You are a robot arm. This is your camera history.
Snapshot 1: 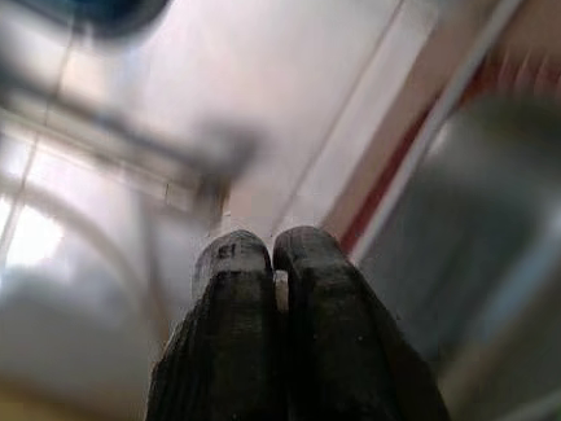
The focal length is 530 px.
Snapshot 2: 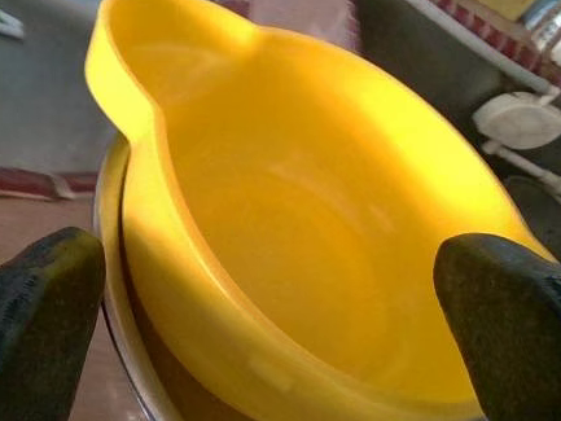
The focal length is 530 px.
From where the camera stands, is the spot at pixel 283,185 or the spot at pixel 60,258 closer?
spot at pixel 60,258
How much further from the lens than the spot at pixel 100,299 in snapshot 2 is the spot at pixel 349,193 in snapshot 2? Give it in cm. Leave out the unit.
8.1
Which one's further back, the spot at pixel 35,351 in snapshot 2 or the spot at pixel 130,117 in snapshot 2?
spot at pixel 130,117 in snapshot 2
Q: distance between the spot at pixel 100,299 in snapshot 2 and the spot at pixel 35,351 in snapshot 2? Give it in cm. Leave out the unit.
2.9
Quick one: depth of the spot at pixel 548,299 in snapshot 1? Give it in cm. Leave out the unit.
40.5
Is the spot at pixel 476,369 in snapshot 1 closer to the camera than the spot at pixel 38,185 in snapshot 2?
no
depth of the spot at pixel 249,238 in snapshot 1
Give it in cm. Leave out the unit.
9.6
